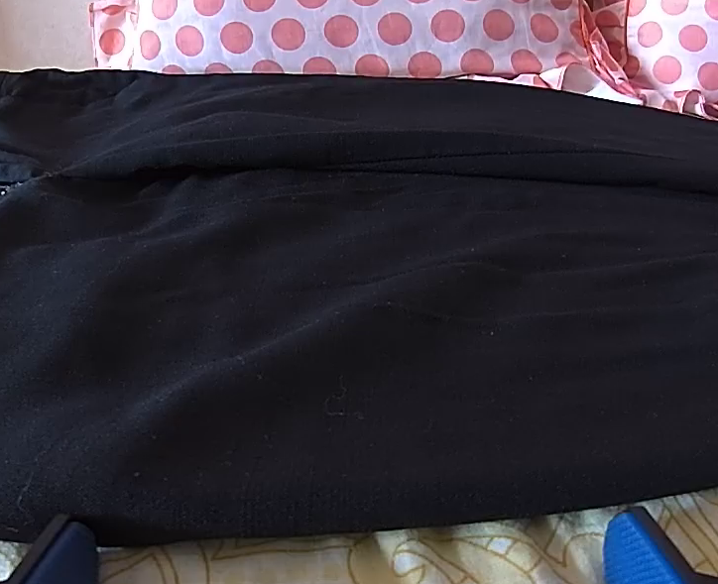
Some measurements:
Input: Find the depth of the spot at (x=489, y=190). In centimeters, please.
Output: 27.3 cm
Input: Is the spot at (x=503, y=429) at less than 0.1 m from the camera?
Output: no
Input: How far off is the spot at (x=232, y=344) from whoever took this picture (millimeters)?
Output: 165 mm
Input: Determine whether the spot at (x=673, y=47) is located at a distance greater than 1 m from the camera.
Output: no
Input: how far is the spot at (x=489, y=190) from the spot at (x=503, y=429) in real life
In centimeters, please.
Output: 16.1 cm
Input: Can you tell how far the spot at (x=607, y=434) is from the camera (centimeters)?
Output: 13.1 cm
